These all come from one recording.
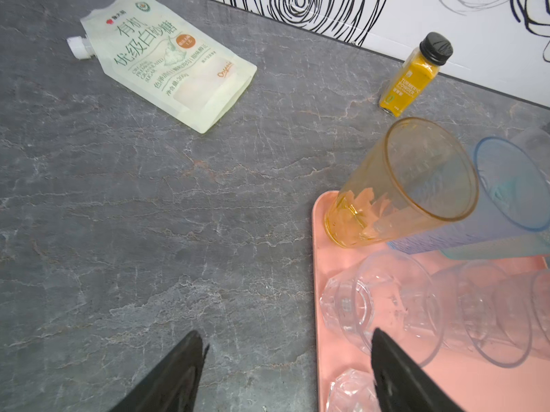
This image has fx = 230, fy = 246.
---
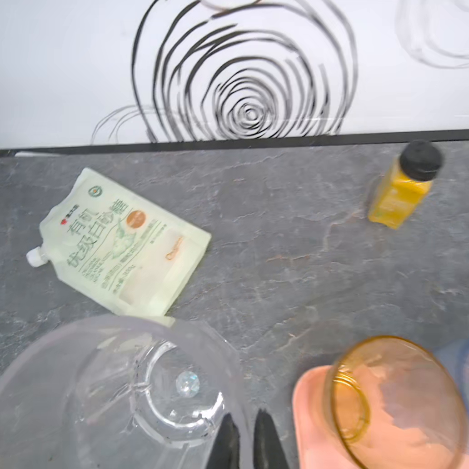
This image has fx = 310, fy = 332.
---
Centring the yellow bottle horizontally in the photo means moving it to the left.
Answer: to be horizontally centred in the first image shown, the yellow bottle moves left.
